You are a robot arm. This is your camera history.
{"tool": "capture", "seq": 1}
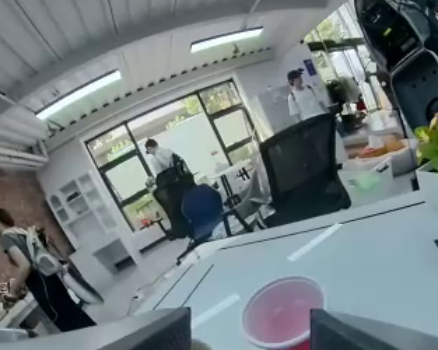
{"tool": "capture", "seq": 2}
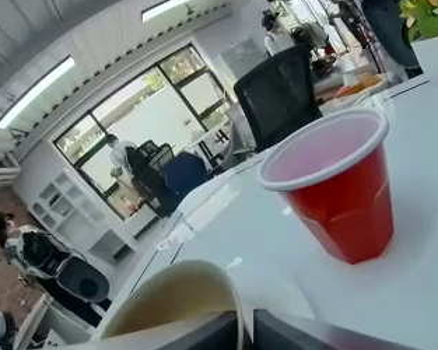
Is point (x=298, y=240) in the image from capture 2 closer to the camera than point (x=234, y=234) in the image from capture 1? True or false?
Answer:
True
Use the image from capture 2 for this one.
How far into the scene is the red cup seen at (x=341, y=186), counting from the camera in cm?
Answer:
8.9 centimeters
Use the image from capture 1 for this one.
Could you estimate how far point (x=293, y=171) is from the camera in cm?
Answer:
107.5 centimeters
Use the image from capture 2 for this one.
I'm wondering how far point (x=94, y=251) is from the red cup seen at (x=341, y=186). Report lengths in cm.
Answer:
443.3 centimeters
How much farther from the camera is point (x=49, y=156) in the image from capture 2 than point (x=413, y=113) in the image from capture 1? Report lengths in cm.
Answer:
272.1 centimeters
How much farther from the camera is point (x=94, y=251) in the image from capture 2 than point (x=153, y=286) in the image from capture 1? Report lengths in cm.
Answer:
110.7 centimeters
